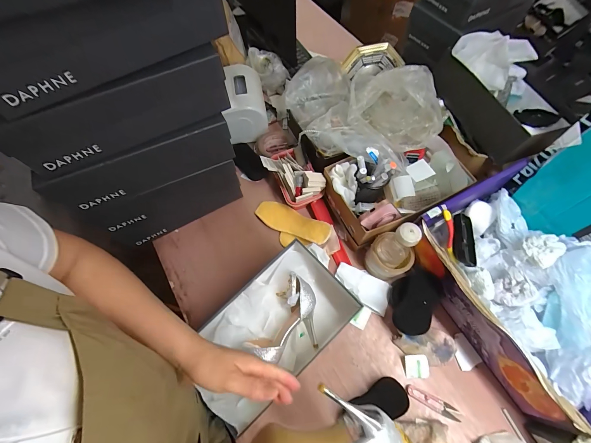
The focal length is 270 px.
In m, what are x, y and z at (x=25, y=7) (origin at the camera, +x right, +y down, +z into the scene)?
(-0.238, -0.189, 0.235)

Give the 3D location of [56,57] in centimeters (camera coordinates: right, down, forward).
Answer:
(-25.5, -17.5, 28.5)

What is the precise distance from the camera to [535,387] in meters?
0.435

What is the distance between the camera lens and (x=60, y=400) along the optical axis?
0.661 feet

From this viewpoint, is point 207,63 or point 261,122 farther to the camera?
point 261,122

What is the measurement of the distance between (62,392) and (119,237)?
0.428 meters

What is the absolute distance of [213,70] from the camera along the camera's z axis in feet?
1.214

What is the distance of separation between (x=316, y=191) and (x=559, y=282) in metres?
0.499

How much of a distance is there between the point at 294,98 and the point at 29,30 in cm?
52.1

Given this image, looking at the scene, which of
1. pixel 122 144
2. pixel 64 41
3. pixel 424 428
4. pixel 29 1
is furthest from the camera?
pixel 424 428

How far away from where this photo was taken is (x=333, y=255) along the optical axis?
620 mm

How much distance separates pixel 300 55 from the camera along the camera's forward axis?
0.965 metres

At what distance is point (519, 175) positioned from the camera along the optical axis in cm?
60.1

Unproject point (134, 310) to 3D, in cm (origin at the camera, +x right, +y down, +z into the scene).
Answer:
(-19.5, 10.8, 32.3)

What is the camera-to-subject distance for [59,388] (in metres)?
0.204

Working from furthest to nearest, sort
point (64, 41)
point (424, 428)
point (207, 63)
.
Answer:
point (424, 428)
point (207, 63)
point (64, 41)

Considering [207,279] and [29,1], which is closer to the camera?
[29,1]

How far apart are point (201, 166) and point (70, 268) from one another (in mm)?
267

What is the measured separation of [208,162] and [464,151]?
596 millimetres

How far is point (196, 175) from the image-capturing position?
0.523 m

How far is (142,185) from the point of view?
475 mm

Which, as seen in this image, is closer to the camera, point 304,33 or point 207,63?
point 207,63

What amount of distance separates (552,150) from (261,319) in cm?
67.1
